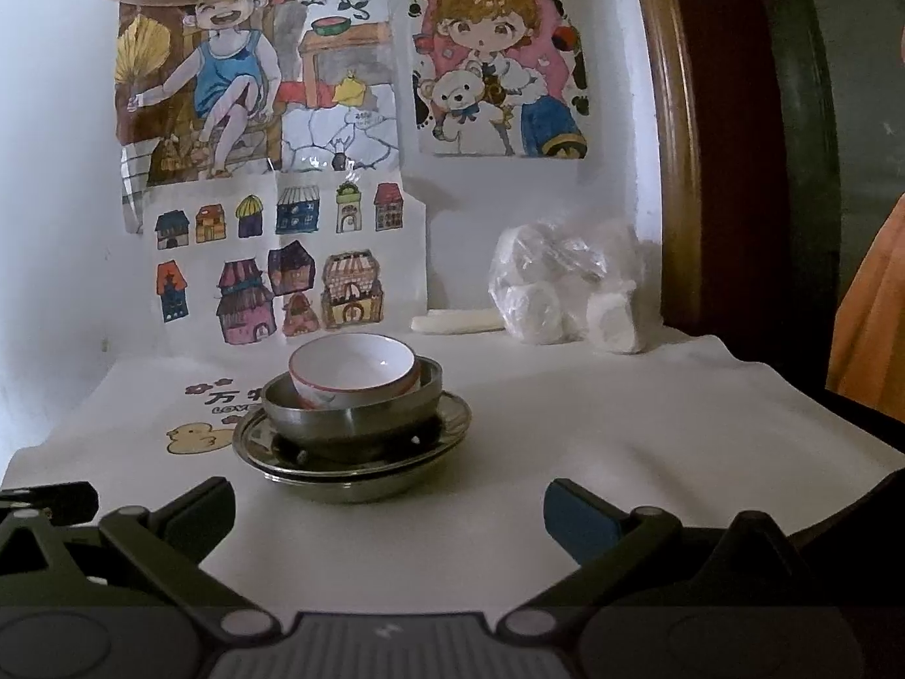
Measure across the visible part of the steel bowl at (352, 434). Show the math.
Actual size ≈ 10.5 cm
Edge pixels: (273, 424), (438, 403)
Size in pixels = sqrt((438 - 273)^2 + (424 - 403)^2) = 166 px
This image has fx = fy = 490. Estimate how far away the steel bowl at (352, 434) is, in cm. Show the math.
Depth = focal length * actual size / size in pixels = 490 * 10.5 / 166 = 31.0 cm
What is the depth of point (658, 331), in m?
0.56
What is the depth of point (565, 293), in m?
0.55
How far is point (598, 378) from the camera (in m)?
0.46
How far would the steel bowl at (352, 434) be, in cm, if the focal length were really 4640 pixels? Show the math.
Depth = focal length * actual size / size in pixels = 4640 * 10.5 / 166 = 293.5 cm
